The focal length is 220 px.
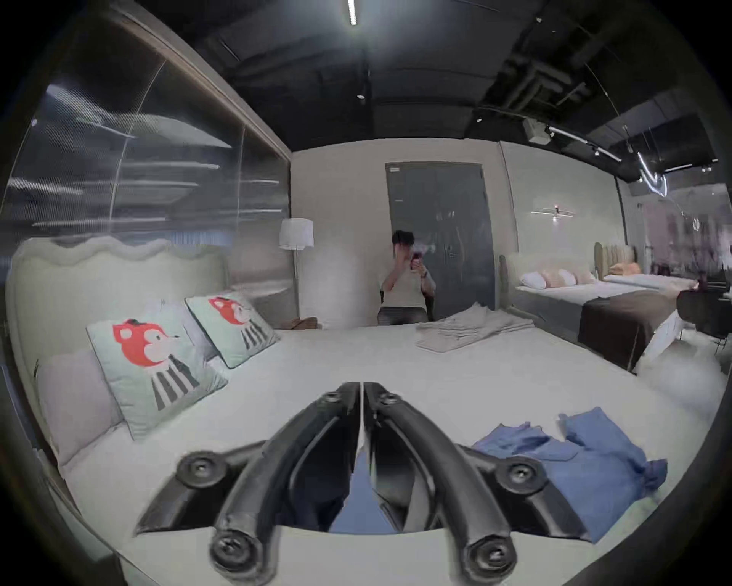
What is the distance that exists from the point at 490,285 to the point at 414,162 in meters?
2.020

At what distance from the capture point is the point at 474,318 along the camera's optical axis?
105.9 cm

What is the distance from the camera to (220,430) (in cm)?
39.5

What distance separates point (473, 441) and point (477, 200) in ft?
10.152

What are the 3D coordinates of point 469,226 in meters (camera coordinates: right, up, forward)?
(1.412, 0.899, 2.676)

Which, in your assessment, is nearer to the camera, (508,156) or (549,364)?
(549,364)

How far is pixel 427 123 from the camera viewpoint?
87.42 inches

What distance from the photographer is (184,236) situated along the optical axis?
1035mm

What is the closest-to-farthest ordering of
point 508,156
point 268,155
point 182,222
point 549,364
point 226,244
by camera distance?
point 549,364, point 182,222, point 226,244, point 268,155, point 508,156

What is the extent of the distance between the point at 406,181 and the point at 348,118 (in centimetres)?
137.3

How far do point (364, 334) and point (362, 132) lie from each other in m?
2.929

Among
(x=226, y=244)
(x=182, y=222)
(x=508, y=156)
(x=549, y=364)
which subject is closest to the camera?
(x=549, y=364)

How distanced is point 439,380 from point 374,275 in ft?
7.371

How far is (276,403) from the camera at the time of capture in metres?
0.544

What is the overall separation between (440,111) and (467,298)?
8.161 feet

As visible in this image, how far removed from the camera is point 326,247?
2.788 m

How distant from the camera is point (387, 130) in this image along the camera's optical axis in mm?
2437

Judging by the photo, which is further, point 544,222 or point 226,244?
point 544,222

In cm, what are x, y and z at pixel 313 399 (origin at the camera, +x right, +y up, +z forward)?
(-15.5, -30.9, 56.7)

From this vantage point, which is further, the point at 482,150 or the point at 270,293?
the point at 482,150

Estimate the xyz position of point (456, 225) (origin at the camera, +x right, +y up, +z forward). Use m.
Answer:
(1.219, 0.908, 2.687)

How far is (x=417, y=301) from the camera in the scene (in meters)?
1.701

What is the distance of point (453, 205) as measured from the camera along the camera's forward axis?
2658 mm
